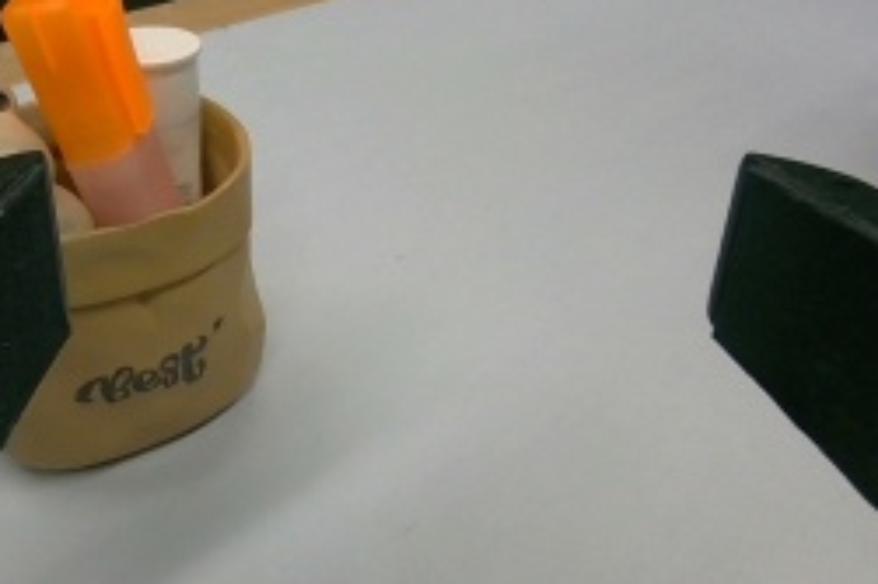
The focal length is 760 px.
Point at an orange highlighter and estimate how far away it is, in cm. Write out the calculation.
Position in the image: (64, 22)
Opposite edges: (47, 116), (140, 74)
Size in pixels = sqrt((140 - 47)^2 + (116 - 74)^2) = 102 px
Physical size: about 2.1 cm
Depth = focal length * physical size / size in pixels = 760 * 2.1 / 102 = 15.6 cm
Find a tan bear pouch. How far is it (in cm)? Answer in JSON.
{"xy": [152, 372], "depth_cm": 18.8}
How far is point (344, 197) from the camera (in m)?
0.310
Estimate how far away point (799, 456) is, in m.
0.213
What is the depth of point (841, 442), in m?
0.079
